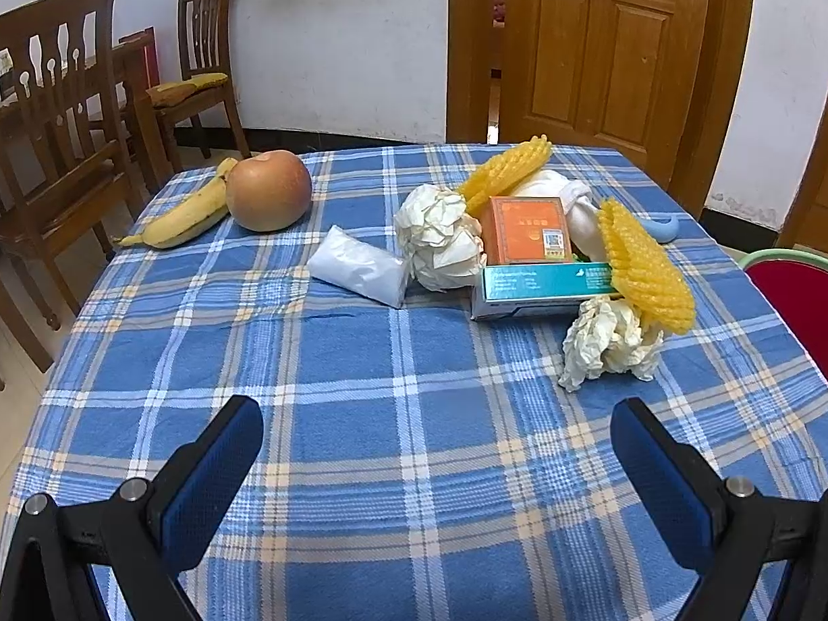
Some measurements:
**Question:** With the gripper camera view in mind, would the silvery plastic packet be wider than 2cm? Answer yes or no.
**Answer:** yes

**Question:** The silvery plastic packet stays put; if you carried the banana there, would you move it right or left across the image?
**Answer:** right

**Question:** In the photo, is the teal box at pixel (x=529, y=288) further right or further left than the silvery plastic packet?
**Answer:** right

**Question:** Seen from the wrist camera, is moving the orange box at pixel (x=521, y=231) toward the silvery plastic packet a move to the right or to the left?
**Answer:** left

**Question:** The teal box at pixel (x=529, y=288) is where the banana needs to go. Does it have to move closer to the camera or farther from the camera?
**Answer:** closer

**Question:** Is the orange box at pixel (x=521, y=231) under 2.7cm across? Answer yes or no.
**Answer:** no

